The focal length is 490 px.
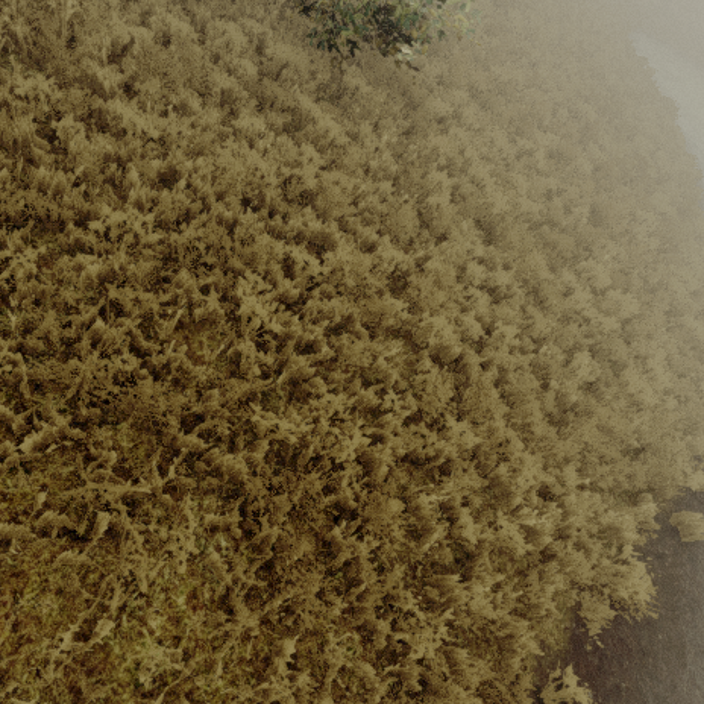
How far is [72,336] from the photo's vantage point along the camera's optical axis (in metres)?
4.52

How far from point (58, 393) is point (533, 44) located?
17747 millimetres

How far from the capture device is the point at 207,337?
207 inches

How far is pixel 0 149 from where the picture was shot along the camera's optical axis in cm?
506

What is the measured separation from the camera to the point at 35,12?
20.0 feet

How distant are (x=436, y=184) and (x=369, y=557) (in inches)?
242

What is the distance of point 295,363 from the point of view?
5.35 meters

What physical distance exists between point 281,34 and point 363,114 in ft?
6.30

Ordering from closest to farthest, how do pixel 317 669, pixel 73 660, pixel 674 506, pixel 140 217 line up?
pixel 73 660
pixel 317 669
pixel 140 217
pixel 674 506

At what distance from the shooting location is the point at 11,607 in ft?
11.6

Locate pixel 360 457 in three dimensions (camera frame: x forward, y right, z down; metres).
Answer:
(5.47, 0.09, 1.17)

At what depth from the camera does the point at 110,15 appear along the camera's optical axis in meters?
6.42

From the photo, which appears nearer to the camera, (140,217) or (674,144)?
(140,217)

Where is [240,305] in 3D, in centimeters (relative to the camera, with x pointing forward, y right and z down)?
(549, -127, -53)

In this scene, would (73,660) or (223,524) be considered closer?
(73,660)

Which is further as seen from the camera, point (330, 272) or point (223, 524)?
point (330, 272)

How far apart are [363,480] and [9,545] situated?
3.08 m

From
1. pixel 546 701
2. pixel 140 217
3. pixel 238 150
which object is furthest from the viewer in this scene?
pixel 238 150

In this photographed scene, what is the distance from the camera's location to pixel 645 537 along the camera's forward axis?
7334 mm

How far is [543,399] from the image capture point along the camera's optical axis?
665cm

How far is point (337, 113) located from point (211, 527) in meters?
6.54

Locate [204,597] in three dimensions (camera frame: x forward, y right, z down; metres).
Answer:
(4.15, -1.25, 2.05)
